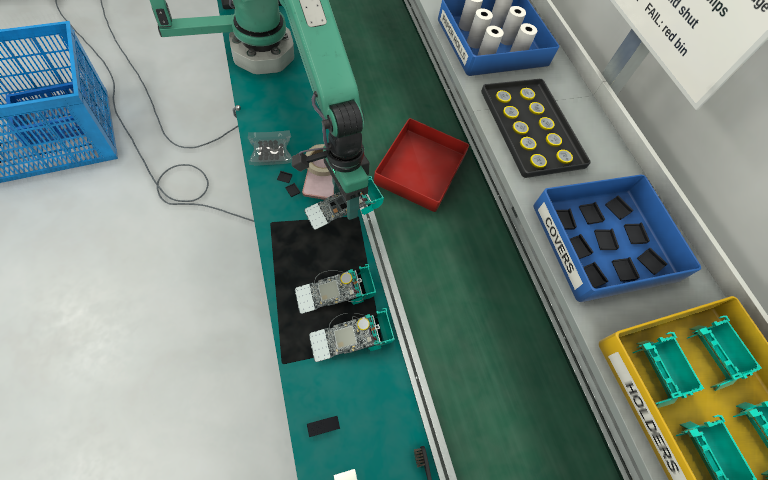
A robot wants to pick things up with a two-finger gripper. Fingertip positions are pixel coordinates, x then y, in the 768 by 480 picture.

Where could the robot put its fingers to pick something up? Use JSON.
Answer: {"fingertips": [[630, 274], [643, 303]]}

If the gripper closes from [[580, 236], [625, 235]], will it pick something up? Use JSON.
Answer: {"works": false, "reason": "blocked"}

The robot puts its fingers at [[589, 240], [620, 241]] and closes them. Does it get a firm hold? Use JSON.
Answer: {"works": true}

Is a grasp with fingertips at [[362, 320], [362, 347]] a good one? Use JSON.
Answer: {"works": false, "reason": "too_narrow"}

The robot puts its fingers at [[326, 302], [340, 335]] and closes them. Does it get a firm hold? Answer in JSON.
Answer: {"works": false, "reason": "finger_hits_object"}

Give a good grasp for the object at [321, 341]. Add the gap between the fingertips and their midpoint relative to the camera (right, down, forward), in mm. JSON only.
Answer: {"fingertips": [[345, 318], [356, 357]], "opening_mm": 81, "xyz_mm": [-66, 195, 893]}

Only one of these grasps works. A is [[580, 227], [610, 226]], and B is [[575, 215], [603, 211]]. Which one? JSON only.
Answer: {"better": "B", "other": "slips"}

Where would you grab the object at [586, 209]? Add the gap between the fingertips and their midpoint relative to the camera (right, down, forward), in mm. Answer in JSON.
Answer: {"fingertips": [[576, 216], [604, 212]], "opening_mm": 46, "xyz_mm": [289, -36, 626]}

